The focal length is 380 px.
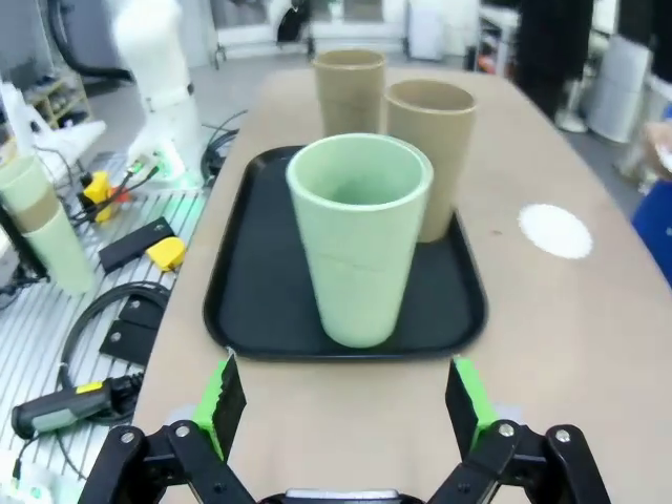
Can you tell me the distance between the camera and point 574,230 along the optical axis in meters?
0.419

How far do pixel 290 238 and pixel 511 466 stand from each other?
0.354 metres

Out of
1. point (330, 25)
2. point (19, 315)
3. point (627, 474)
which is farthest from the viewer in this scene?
point (330, 25)

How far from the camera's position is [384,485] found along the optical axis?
237mm

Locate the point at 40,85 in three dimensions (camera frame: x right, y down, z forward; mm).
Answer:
(-2411, -1410, 2122)

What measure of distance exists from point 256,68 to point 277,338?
12.172 ft

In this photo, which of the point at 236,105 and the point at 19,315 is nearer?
the point at 19,315

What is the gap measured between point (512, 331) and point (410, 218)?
0.186 metres

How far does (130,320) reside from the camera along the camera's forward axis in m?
0.499

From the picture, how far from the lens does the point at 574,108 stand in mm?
2678

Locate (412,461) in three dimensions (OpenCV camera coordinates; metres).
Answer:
(0.052, 0.146, 0.249)

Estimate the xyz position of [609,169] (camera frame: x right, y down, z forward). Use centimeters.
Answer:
(185.3, -63.6, 212.5)

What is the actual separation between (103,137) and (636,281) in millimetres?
3352

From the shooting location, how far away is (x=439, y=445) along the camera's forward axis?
0.256 m

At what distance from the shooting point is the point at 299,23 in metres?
3.246

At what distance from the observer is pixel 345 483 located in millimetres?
239

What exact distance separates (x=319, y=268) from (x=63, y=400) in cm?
39.2

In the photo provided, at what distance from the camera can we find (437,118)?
0.288 m

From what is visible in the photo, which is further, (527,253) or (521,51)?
(521,51)

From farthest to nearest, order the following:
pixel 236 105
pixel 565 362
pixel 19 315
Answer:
1. pixel 236 105
2. pixel 19 315
3. pixel 565 362

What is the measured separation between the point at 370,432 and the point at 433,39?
399.5 cm

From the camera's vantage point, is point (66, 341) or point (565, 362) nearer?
point (565, 362)

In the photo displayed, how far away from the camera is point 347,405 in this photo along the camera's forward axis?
283mm
